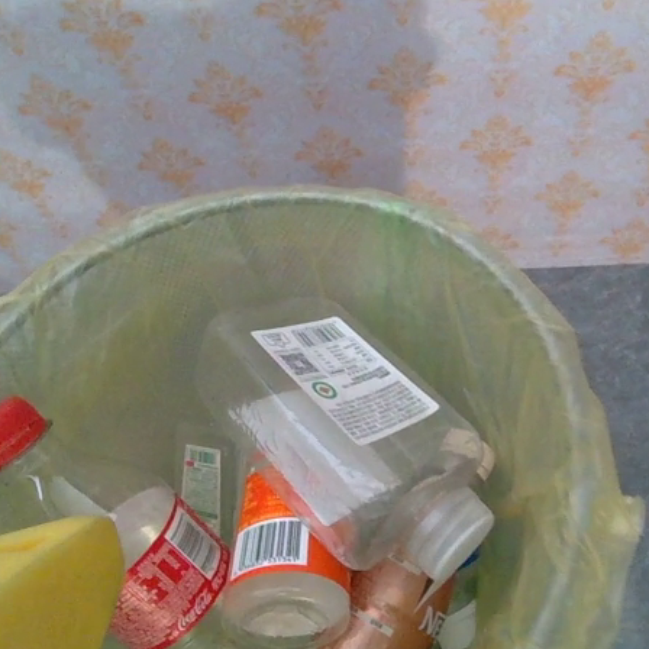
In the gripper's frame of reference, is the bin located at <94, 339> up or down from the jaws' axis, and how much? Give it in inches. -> Go 2.1 in down.
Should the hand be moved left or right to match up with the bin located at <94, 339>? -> Going by the photo, left.
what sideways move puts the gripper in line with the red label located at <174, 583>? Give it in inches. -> 4.0 in left, more or less.
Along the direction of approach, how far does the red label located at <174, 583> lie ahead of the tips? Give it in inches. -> About 4.3 in, forward only.
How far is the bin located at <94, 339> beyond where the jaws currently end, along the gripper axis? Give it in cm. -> 18.1 cm forward.
